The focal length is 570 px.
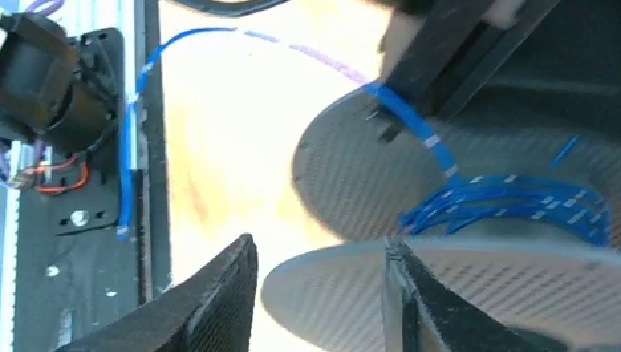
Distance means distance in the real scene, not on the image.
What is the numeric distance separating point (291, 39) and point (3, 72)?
0.23 meters

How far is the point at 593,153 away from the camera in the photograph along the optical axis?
0.20 meters

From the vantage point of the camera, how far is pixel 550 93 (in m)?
0.17

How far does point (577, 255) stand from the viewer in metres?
0.14

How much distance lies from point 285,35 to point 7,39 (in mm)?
225

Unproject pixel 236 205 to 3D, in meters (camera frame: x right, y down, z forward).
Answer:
(-0.061, 0.025, 0.486)

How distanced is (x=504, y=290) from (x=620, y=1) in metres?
0.08

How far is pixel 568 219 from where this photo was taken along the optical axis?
210mm

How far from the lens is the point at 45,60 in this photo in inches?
16.63

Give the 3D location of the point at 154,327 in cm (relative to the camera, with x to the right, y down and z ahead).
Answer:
(-2.3, 2.3, 8.7)

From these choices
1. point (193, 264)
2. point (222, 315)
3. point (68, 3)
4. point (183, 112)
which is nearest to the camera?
point (222, 315)

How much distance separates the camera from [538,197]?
0.21m

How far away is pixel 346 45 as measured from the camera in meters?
0.50

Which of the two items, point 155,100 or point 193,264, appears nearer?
point 193,264

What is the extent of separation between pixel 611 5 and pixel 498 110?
1.69 inches

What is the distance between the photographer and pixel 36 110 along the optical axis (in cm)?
42.4

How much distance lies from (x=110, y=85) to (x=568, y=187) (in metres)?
0.44

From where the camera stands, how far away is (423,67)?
0.14m

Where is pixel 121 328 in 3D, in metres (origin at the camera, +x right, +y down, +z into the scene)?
(-0.029, 0.023, 0.089)

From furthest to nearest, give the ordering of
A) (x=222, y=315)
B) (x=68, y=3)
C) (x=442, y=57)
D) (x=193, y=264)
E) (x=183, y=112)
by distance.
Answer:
1. (x=68, y=3)
2. (x=183, y=112)
3. (x=193, y=264)
4. (x=442, y=57)
5. (x=222, y=315)

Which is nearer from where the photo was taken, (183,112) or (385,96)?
(385,96)
